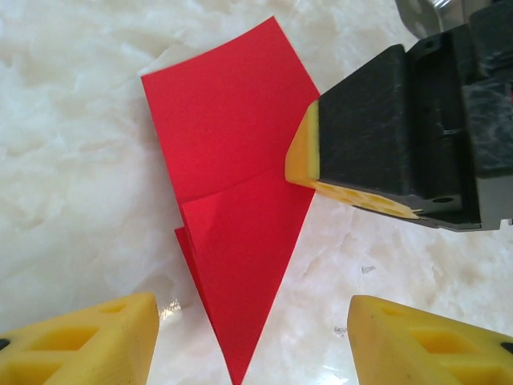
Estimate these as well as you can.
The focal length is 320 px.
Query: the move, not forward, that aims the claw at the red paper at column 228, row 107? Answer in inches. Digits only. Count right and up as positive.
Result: (-0.6, 1.5)
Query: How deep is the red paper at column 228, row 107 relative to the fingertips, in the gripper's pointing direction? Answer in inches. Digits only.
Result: 4.3
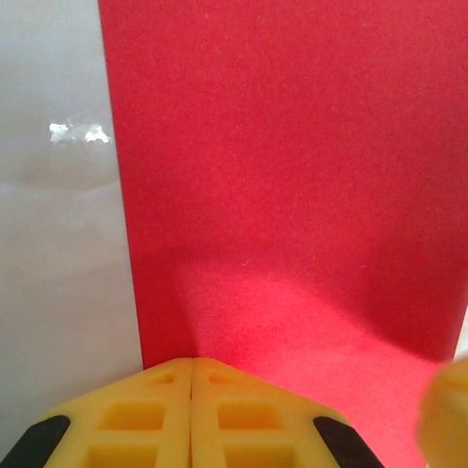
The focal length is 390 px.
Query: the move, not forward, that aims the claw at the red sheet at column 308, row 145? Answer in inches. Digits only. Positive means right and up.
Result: (1.0, 2.1)
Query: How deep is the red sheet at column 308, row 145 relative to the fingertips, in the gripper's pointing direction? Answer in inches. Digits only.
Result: 0.5
